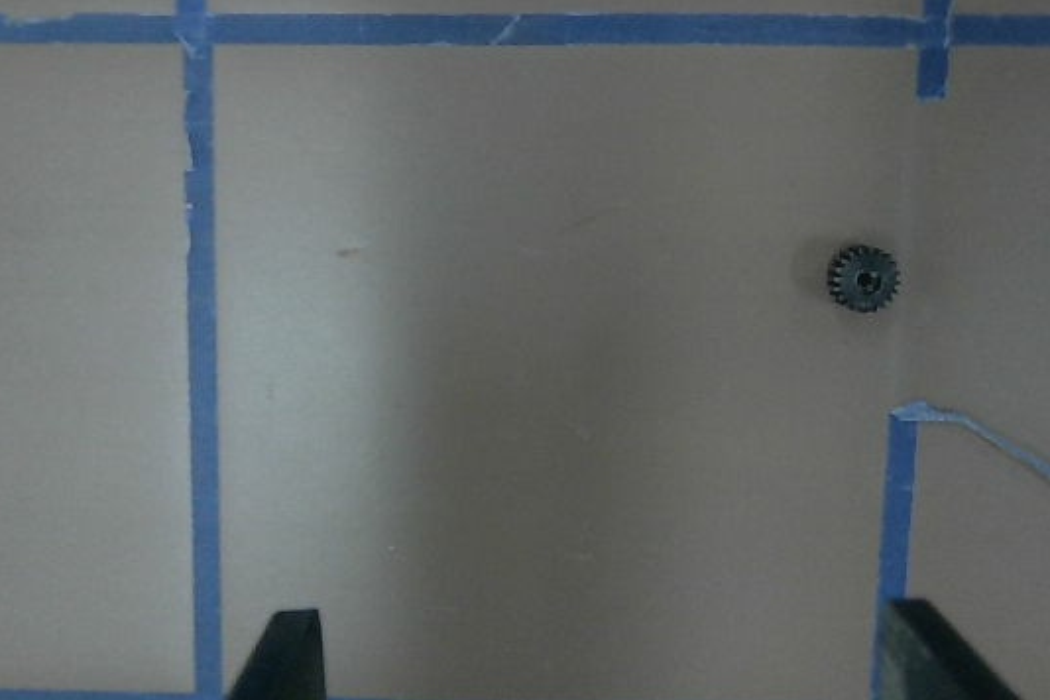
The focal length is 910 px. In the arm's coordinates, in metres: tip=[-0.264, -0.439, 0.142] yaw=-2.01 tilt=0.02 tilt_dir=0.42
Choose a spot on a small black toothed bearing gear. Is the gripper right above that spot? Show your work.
Small black toothed bearing gear: pixel (864, 280)
Spot straight below the gripper: (569, 419)
Offset right in the picture ≈ 0.099 m
Offset up in the picture ≈ 0.046 m
Picture right, in the arm's axes = (cos(yaw), sin(yaw)) = (cos(-2.01), sin(-2.01)) = (-0.425, -0.905)
Picture up, in the arm's axes = (-sin(yaw), cos(yaw)) = (0.905, -0.425)
Move = offset right · picture right + offset up · picture up = 0.099 · (-0.425, -0.905) + 0.046 · (0.905, -0.425) = (0.000, -0.109) m
Target = tip + move = (-0.264, -0.439) + (0.000, -0.109) = (-0.264, -0.548) m
Length of the move = √(0.000² + (-0.109)²) = 0.109 m
Lined up (within 0.02 m)? 0.109 ≥ 0.02, so no
